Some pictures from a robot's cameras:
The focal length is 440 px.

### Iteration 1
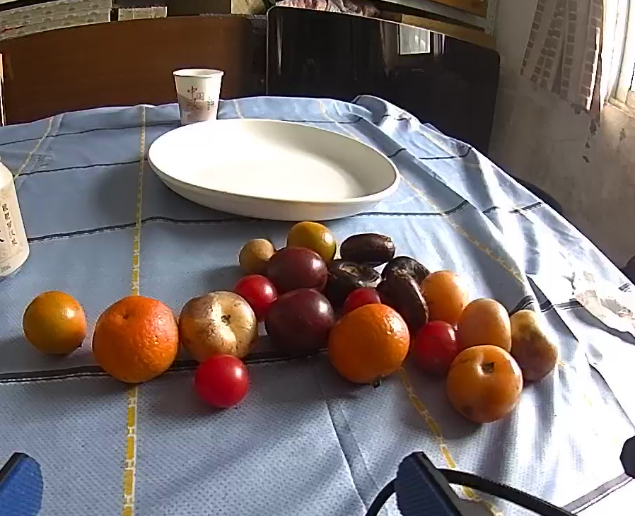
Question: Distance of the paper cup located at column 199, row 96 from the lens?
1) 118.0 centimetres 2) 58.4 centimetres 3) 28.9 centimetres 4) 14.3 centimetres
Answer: 2


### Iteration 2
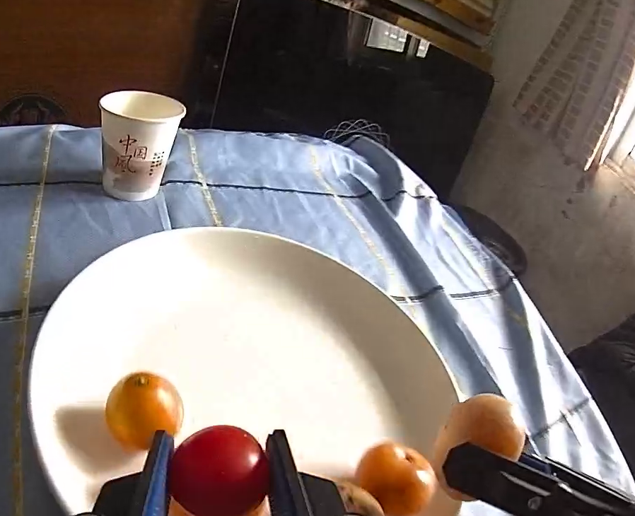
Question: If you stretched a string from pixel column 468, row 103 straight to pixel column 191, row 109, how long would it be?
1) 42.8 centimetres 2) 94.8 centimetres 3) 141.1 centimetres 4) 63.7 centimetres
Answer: 2

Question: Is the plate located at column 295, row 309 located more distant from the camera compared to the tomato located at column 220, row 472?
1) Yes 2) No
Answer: 1


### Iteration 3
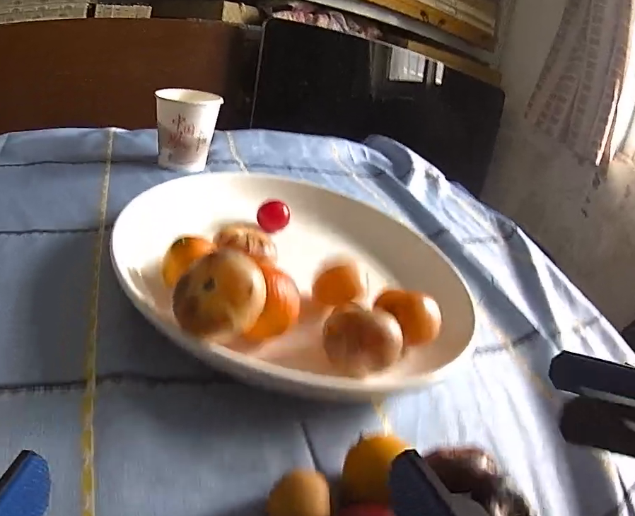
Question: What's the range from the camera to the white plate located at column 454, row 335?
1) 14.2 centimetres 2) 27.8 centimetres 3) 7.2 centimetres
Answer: 2


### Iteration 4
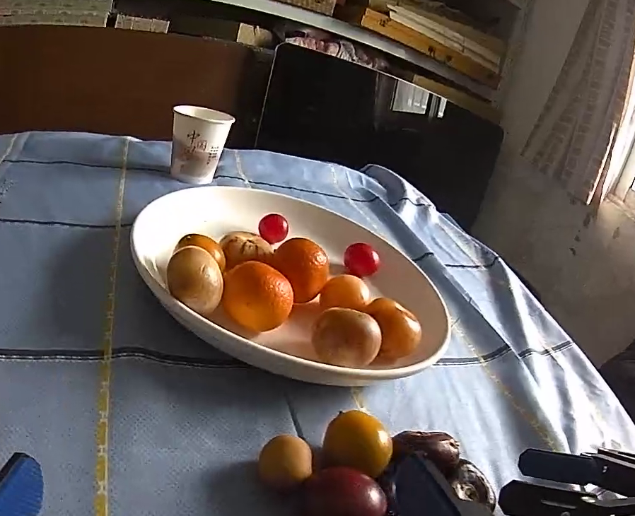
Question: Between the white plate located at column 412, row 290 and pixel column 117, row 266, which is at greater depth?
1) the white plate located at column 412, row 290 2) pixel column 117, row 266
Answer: 1


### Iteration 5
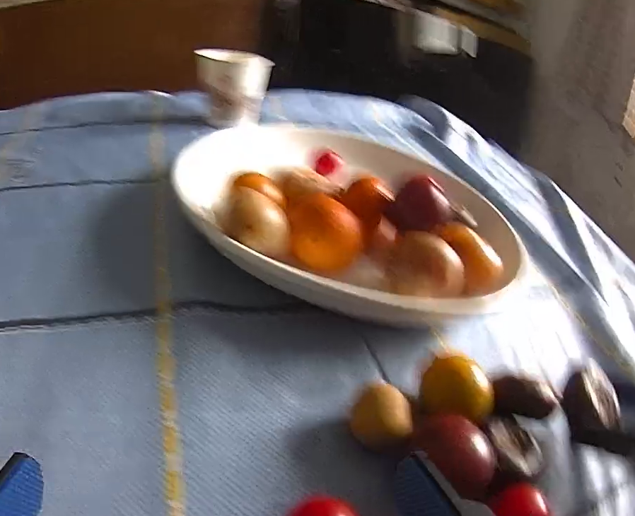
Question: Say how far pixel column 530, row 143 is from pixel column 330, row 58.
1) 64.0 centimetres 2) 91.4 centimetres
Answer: 2


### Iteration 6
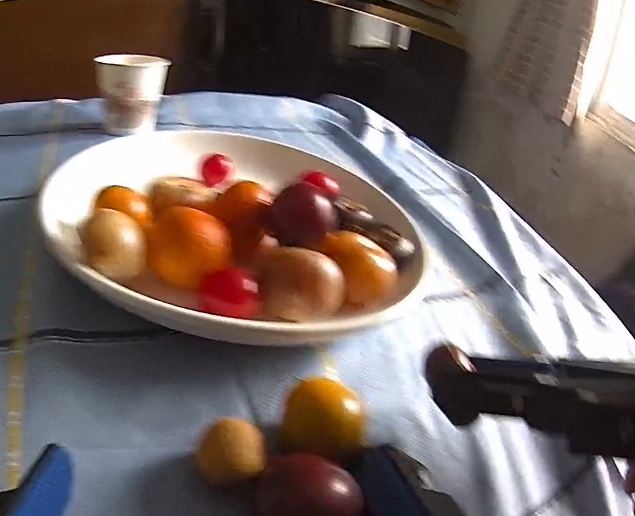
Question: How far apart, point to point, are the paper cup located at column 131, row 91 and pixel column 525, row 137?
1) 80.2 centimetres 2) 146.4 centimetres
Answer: 2

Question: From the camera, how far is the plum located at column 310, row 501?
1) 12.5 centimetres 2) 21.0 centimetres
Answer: 1

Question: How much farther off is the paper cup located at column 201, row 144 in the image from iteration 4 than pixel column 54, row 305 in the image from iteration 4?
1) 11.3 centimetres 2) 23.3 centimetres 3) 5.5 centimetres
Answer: 2

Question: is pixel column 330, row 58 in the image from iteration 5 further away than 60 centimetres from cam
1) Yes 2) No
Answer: 1

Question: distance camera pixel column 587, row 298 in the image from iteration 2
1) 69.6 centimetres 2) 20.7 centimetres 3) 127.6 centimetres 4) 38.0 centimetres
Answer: 3

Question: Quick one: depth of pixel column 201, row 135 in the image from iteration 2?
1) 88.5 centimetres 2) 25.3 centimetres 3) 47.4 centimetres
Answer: 3

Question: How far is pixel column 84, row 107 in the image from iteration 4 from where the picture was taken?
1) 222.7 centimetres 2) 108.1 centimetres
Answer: 2

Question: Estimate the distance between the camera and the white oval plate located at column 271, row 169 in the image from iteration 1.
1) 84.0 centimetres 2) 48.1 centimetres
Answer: 2

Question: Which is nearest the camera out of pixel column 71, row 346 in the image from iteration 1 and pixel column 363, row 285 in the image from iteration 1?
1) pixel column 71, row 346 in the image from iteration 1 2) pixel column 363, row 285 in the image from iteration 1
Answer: 1

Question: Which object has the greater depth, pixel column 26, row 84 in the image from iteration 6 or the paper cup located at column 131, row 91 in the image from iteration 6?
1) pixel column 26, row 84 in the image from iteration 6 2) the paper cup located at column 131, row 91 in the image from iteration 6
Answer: 1

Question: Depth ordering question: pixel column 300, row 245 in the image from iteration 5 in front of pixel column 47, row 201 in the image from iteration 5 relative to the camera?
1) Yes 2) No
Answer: 1

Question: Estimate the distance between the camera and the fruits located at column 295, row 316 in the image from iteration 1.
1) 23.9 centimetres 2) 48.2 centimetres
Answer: 1

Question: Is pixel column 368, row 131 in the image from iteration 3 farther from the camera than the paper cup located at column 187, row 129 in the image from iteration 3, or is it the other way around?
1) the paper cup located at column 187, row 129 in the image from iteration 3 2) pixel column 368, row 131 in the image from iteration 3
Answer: 2

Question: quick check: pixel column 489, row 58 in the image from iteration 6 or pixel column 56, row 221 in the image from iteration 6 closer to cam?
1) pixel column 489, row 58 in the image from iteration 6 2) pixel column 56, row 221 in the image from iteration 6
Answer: 2

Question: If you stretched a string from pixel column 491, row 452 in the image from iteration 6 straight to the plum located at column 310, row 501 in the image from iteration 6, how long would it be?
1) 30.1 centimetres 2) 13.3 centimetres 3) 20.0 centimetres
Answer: 2

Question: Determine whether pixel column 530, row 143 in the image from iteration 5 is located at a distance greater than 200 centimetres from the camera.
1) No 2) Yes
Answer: 1

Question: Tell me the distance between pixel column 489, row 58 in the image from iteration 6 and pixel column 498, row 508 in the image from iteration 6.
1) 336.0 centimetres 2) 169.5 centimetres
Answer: 2

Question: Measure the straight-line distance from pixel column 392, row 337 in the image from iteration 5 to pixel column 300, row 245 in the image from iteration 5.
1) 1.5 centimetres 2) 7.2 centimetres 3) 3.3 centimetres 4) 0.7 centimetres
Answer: 2

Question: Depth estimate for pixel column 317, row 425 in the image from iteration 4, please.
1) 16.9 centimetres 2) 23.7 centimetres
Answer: 2

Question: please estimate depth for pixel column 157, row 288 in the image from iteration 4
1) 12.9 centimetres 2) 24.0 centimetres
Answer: 2

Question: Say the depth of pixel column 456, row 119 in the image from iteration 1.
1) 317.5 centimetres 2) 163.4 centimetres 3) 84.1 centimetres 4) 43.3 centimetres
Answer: 2

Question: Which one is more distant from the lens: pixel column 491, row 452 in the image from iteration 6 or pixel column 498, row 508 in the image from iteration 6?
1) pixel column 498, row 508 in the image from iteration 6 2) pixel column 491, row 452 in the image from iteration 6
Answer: 2

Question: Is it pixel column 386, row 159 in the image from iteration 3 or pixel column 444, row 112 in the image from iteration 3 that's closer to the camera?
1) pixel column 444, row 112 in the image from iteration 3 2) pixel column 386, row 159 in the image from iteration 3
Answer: 2

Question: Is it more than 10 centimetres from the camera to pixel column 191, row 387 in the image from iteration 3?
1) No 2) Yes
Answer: 2

